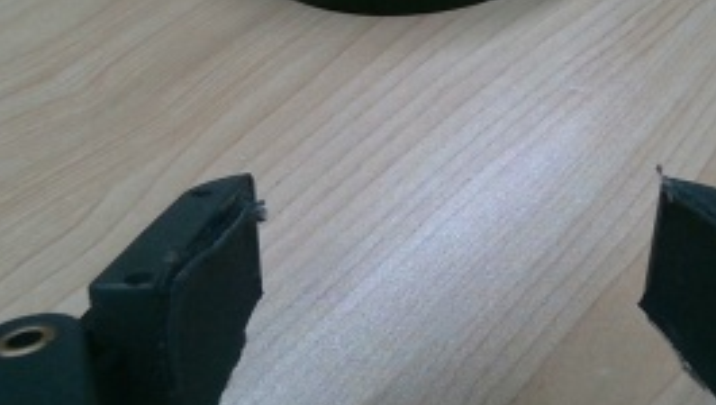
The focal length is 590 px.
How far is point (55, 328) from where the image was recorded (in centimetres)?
6.9

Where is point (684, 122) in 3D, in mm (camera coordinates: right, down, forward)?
(93, -23, 159)

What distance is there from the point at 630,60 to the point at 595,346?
94 millimetres

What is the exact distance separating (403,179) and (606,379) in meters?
0.072

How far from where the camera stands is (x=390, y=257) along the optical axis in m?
0.150

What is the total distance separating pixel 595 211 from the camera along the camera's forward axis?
148mm

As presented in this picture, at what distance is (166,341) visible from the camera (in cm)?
7.1

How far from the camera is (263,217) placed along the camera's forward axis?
16.2 centimetres

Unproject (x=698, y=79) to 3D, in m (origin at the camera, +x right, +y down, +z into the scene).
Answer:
(0.102, -0.037, 0.167)

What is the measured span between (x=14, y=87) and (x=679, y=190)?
21.1 centimetres

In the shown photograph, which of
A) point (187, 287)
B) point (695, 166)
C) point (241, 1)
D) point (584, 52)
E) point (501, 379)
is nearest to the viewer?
point (187, 287)

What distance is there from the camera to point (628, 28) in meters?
0.183

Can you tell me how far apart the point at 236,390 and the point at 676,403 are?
96 millimetres

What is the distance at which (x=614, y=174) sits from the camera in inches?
6.04

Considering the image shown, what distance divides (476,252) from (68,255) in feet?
0.361

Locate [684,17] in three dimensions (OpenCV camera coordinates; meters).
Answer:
(0.107, -0.061, 0.182)

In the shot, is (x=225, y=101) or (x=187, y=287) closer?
(x=187, y=287)

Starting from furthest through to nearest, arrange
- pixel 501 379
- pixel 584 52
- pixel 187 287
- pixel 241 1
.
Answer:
pixel 241 1 → pixel 584 52 → pixel 501 379 → pixel 187 287

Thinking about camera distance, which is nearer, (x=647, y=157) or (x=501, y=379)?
(x=501, y=379)

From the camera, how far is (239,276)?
9.0 centimetres

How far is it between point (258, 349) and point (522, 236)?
0.071 m

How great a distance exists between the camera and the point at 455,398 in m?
0.128

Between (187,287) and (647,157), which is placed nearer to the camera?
(187,287)
